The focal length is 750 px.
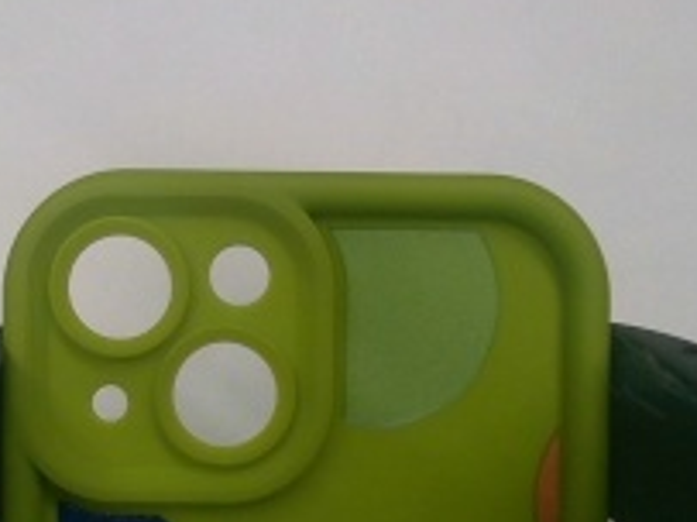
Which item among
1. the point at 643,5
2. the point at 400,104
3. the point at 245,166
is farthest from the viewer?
the point at 643,5

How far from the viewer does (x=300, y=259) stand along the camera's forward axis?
3.57 inches

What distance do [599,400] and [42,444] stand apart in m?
0.066

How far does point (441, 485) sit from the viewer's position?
0.091m

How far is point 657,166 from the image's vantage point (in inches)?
9.43

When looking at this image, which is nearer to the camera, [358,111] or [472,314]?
[472,314]

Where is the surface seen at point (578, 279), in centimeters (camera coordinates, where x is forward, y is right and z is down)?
(9.6, 2.7, 0.3)

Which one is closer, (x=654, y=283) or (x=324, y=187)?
(x=324, y=187)

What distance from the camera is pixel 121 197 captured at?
0.087m

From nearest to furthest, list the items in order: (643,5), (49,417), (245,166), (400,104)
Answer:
1. (49,417)
2. (245,166)
3. (400,104)
4. (643,5)

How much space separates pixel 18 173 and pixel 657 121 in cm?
19.2

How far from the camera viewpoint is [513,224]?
97mm

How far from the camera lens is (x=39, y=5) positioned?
0.236 meters

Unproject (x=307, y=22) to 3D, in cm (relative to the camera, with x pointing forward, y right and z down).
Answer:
(25.0, -1.5, -7.7)

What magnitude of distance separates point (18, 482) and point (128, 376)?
0.059 ft

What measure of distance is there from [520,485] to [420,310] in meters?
0.024

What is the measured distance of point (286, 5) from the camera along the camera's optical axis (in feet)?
0.831

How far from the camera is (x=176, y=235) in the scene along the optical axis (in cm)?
8.9

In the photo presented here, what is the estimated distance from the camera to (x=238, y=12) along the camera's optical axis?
0.248 metres

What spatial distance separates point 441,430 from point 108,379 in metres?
0.041

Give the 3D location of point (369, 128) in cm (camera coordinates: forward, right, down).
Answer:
(23.0, 0.5, -3.9)

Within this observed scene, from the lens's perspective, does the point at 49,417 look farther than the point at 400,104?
No

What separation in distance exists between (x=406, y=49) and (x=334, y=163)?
0.054 meters
